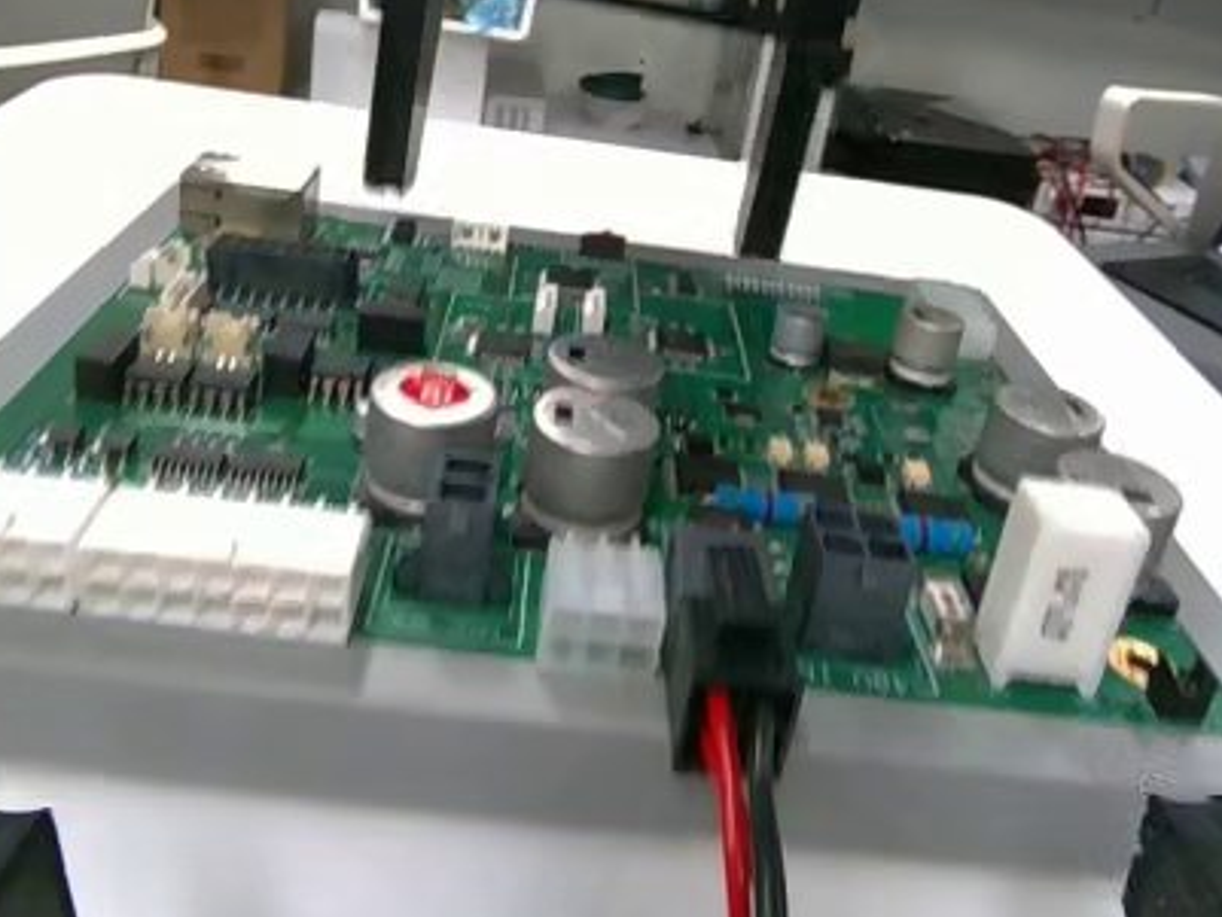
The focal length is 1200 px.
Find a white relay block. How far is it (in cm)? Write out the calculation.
Location: (1058, 589)
Opposite edges: (1032, 678), (1091, 489)
Size in the image = sqrt((1091 - 1032)**2 + (678 - 489)**2) = 198 px
Real size ~ 2.4 cm
Depth = focal length * real size / size in the image = 1200 * 2.4 / 198 = 14.5 cm
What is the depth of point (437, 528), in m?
0.15
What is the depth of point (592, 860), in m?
0.14
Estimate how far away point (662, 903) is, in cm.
14.2
